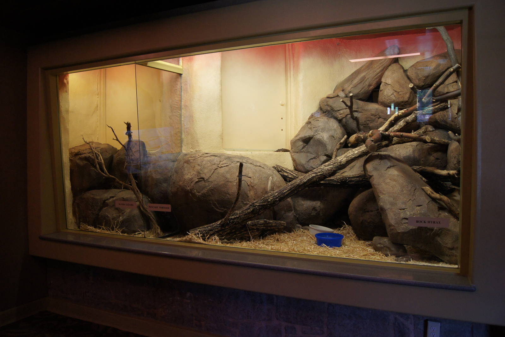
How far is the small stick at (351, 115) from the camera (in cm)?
317.8
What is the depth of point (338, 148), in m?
3.108
